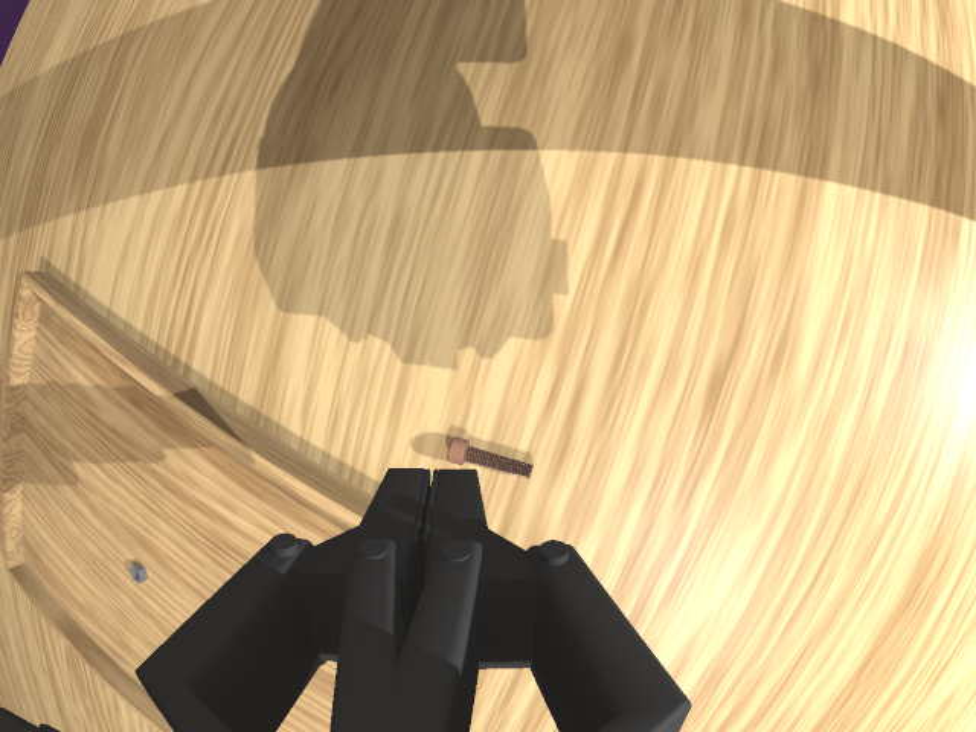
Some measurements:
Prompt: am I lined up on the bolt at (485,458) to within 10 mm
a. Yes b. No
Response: b

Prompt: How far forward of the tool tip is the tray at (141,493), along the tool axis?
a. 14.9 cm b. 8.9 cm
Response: b

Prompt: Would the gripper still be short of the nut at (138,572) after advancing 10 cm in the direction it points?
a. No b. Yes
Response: a

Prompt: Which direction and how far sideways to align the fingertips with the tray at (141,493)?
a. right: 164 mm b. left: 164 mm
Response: b

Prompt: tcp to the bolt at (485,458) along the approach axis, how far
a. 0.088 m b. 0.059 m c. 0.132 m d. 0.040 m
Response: b

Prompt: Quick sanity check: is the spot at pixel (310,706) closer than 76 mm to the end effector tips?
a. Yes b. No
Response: b

